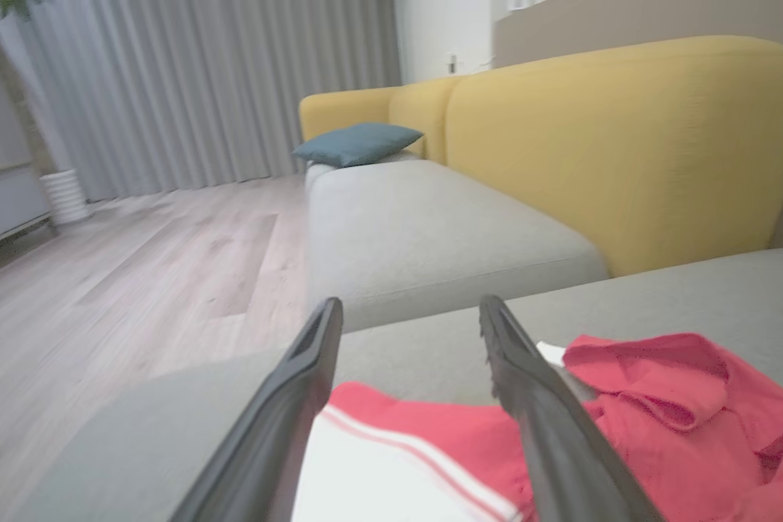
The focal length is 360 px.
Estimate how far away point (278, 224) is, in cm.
204.6
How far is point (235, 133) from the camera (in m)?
3.211
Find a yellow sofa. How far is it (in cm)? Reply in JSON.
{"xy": [634, 145], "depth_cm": 60.7}
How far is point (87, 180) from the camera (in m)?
3.067
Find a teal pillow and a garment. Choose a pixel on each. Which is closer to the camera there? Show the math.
Teal pillow: at (358, 142), depth ~ 158.2 cm
Garment: at (670, 420), depth ~ 21.9 cm
Depths: 21.9 < 158.2
Closer to the camera: garment
